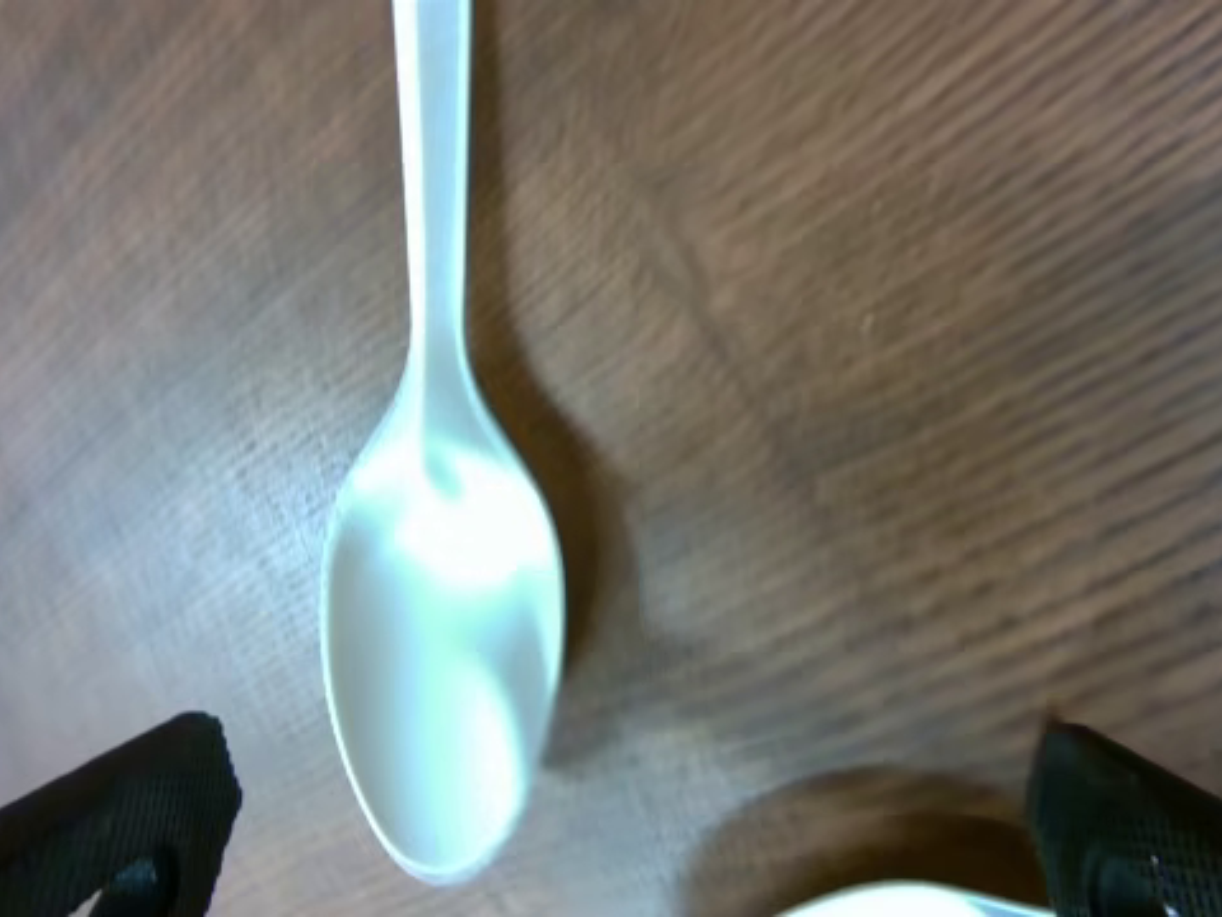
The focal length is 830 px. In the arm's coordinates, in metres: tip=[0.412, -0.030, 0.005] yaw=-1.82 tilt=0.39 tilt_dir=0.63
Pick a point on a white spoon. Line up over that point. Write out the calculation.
White spoon: pixel (444, 576)
Going straight down, the gripper lands at: (670, 691)
Error right in the image ≈ -0.028 m
Error up in the image ≈ 0.016 m
Image right, in the arm's axes = (cos(yaw), sin(yaw)) = (cos(-1.82), sin(-1.82)) = (-0.247, -0.969)
Image up, in the arm's axes = (-sin(yaw), cos(yaw)) = (0.969, -0.247)
Move = error right * image right + error up * image up = -0.028 * (-0.247, -0.969) + 0.016 * (0.969, -0.247) = (0.022, 0.023) m
New position = tip + move = (0.412, -0.030) + (0.022, 0.023) = (0.434, -0.007) m
Distance to move = sqrt(0.022^2 + 0.023^2) = 0.032 m
Lined up to begin with (within 0.02 m)? 0.032 >= 0.02, so no
